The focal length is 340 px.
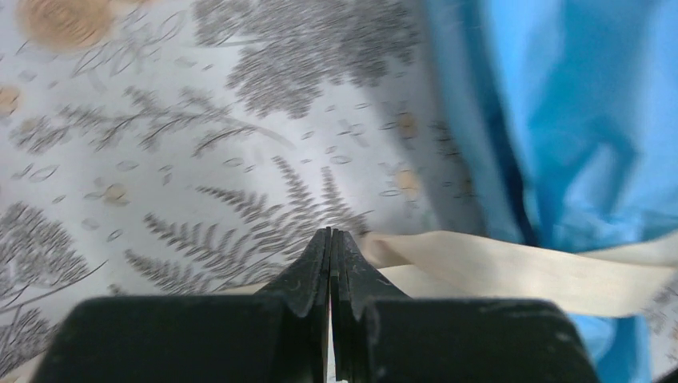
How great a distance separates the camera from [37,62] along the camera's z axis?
16.6cm

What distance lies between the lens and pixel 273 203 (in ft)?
0.615

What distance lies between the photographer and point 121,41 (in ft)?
0.575

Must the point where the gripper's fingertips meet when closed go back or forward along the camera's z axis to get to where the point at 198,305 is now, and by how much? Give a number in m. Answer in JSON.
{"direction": "back", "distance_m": 0.116}

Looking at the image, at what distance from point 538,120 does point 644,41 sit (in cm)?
4.6

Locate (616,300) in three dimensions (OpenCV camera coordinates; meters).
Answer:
(0.126, 0.048, 0.155)

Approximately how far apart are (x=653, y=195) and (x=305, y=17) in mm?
195

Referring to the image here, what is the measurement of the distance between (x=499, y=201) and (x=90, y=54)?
220 millimetres

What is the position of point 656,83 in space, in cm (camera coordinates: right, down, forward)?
(11.7, -4.2, 12.7)

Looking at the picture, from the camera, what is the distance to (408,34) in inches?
8.46

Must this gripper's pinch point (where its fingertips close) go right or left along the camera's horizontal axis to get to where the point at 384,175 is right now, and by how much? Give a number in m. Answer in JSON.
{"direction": "right", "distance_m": 0.028}

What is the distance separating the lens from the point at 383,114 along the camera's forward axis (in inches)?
8.13

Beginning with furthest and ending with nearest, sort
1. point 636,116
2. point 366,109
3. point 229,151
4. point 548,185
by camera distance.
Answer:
point 366,109, point 229,151, point 548,185, point 636,116

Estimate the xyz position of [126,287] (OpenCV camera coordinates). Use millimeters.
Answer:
(-105, 46, 168)

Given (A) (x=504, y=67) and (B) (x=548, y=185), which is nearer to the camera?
(A) (x=504, y=67)

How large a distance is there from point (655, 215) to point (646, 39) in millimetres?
82

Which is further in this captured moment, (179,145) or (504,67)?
(179,145)

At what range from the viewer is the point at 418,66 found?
0.215 metres

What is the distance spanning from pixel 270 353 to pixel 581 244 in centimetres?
17.2

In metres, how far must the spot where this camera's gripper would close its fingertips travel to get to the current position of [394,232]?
0.063

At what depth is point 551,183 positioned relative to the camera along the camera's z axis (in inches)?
6.36

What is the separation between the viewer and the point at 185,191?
0.581 feet

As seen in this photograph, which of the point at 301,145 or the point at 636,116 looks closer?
the point at 636,116

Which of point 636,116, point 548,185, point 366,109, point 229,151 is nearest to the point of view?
point 636,116

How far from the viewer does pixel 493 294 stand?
5.86 inches

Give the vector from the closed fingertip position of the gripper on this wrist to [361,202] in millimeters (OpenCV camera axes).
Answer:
(14, -15, 50)

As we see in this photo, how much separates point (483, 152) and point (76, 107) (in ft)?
0.674
